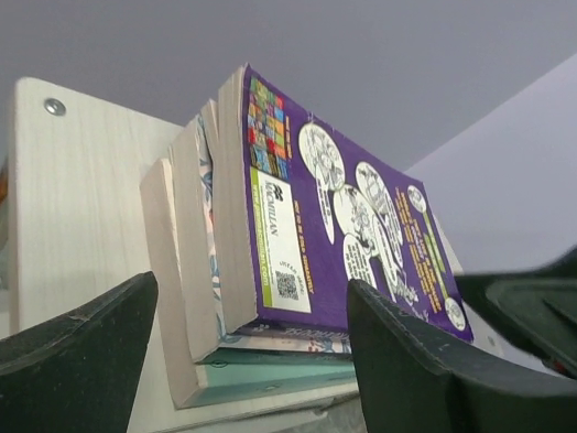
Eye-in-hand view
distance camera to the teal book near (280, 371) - 8.6 in.
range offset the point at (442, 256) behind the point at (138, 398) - 5.6 in.
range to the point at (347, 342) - 9.0 in.
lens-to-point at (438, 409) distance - 2.8 in.
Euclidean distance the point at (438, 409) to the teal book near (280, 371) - 6.3 in.
